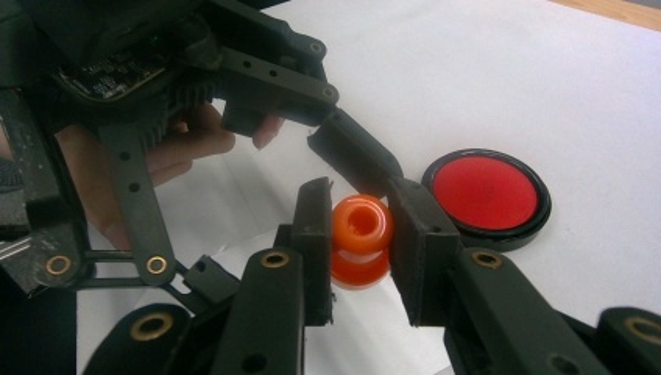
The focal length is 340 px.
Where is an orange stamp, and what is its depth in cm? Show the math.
Position in the image: (359, 235)
Edges: (360, 288), (363, 195)
Size in pixels = √((363 - 360)² + (288 - 195)²) = 93 px
True size ≈ 2.6 cm
Distance = focal length × true size / size in pixels = 340 × 2.6 / 93 = 9.5 cm
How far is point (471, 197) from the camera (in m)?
0.190
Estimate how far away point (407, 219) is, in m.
0.082
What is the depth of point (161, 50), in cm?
10.6
